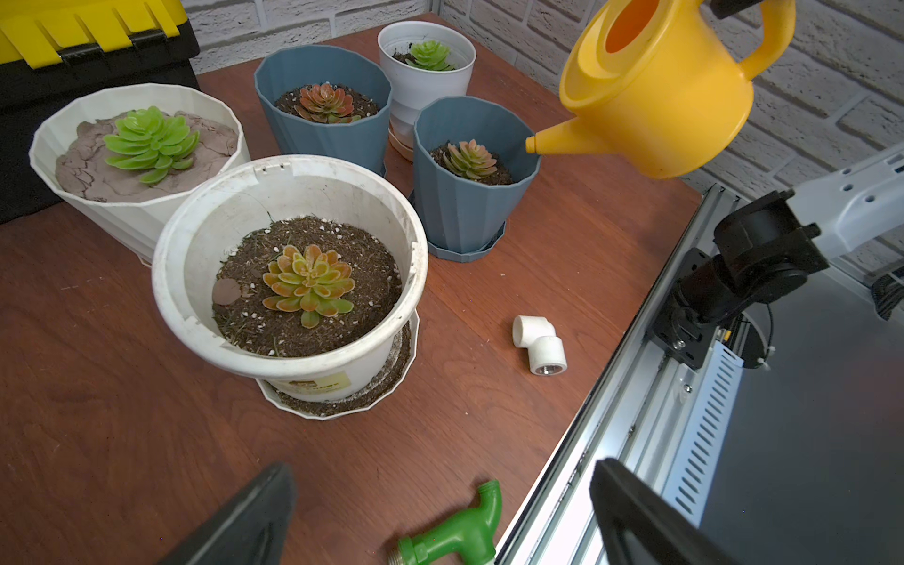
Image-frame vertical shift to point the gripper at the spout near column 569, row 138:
up
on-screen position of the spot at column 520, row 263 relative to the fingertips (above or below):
above
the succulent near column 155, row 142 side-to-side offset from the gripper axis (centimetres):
23.1 to the left
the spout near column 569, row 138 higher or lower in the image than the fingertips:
higher
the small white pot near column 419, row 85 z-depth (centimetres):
40.6
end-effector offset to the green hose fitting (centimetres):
1.7 to the right, 18.4 down, 8.1 forward
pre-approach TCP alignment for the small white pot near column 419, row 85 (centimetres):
3.3 to the left, 12.5 up
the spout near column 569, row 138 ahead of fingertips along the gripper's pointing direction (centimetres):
24.7
